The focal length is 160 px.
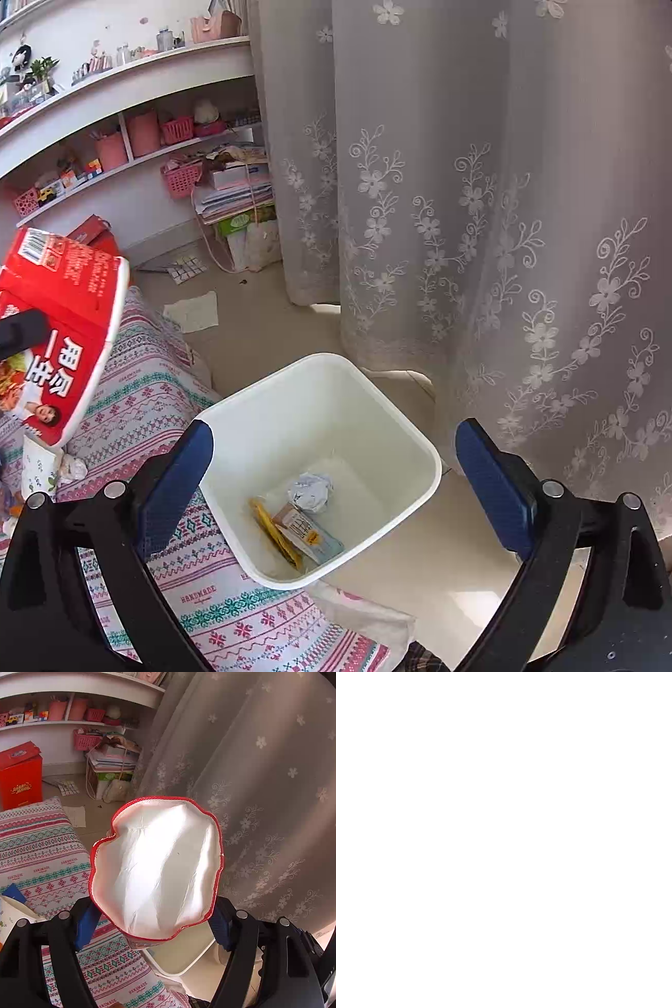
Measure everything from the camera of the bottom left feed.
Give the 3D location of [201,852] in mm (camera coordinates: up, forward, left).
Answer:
(-8, 101, -22)

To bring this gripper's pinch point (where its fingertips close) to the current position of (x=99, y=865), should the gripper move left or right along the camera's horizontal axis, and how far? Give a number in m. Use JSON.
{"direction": "left", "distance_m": 0.029}

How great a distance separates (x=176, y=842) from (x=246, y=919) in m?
0.064

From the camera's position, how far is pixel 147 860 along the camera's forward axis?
0.304ft

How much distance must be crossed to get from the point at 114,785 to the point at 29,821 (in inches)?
23.47

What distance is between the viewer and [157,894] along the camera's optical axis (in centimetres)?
8.8

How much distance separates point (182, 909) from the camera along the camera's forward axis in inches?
3.43

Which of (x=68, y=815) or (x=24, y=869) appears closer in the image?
(x=24, y=869)

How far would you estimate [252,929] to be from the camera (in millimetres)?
67

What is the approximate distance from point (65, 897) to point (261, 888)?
1.744 feet

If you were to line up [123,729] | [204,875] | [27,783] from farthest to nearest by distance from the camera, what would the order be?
1. [123,729]
2. [27,783]
3. [204,875]

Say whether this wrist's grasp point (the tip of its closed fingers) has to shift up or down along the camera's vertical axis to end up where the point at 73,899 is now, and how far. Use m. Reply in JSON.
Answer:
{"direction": "down", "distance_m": 0.085}

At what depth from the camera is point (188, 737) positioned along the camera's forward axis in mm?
529

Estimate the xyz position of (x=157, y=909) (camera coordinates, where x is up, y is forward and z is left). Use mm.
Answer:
(-40, 85, 5)

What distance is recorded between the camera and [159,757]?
614 mm

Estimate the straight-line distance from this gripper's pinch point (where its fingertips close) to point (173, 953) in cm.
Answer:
27.8

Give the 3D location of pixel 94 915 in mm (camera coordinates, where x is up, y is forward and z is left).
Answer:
(-48, 84, 45)

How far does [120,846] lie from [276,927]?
4.35 inches

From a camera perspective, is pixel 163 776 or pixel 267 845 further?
pixel 163 776

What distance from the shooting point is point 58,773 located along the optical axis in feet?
3.021

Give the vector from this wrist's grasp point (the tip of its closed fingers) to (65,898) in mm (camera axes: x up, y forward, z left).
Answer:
(-82, 132, 196)

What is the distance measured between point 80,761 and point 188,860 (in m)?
1.273

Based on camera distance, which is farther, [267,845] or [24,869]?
[267,845]

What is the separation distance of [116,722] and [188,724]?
536mm

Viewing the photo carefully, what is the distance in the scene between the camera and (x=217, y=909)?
8.9 centimetres

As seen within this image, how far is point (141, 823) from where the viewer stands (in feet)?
0.323

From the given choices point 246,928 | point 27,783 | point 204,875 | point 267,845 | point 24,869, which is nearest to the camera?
point 246,928
